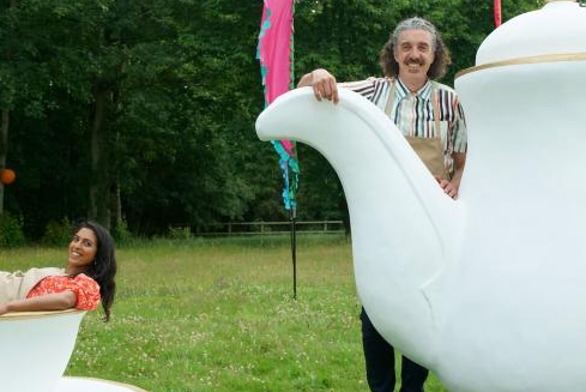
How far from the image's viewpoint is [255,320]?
26.5 ft

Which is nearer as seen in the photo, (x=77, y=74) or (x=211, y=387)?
(x=211, y=387)

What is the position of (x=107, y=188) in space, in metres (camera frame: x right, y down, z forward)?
(-4.79, -0.19, 23.92)

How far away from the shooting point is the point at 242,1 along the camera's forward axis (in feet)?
65.3

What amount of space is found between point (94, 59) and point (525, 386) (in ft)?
62.6

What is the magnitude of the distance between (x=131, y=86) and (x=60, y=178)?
3.04 meters

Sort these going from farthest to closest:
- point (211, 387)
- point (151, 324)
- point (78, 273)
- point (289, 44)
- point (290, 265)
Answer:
point (290, 265), point (151, 324), point (289, 44), point (211, 387), point (78, 273)

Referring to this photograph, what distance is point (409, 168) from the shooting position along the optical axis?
374 centimetres

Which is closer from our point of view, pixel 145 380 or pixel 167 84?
pixel 145 380

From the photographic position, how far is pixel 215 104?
24.3 metres

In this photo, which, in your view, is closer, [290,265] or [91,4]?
[290,265]

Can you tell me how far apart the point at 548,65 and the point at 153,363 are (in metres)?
3.79

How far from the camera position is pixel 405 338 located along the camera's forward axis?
147 inches

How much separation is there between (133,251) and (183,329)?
1161 centimetres

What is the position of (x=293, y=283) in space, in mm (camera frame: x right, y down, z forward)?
(1, 1049, 11168)

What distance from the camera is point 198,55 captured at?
2161 centimetres

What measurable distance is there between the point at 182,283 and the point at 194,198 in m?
18.3

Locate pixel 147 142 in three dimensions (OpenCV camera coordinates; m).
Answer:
(-4.07, -1.52, 25.95)

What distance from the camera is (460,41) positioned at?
2037 cm

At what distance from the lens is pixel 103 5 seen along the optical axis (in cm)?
2002

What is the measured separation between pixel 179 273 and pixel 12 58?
376 inches

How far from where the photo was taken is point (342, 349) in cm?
666

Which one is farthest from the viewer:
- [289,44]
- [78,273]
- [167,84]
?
[167,84]
